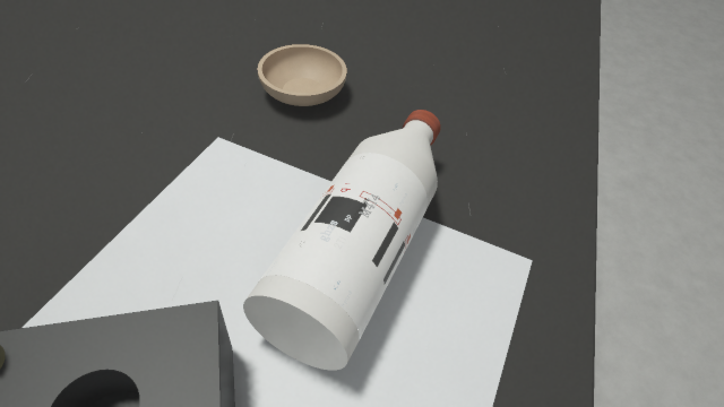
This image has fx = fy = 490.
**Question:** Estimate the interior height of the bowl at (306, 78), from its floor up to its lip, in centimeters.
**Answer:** 2.5 cm.

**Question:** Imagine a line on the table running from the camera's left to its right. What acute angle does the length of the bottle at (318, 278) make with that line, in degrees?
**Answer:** 65 deg.

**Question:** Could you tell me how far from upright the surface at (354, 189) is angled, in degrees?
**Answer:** 77 deg.

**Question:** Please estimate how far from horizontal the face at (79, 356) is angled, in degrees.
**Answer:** 0 deg.

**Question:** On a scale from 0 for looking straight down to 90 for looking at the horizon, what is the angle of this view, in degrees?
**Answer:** 41 deg.

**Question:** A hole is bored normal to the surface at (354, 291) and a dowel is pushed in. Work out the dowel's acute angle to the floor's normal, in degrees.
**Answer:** 43 deg.

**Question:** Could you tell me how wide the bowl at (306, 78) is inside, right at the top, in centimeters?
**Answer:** 7.8 cm.

